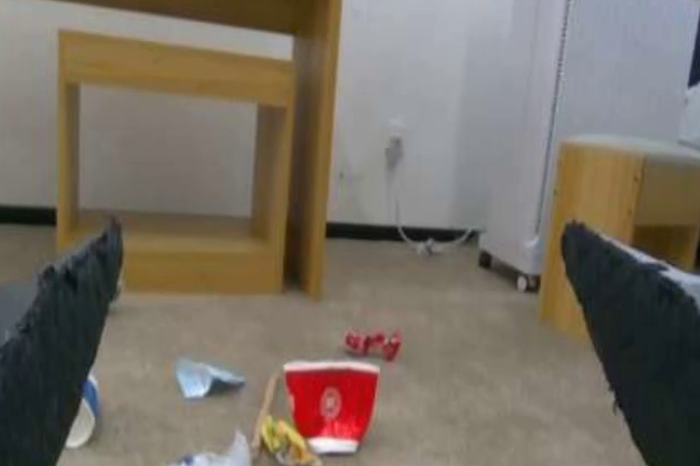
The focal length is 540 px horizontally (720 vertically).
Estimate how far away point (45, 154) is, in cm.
184.1
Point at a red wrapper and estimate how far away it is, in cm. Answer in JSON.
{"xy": [331, 392], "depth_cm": 87.3}
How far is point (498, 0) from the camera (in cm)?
223.8
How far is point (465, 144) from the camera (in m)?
2.291
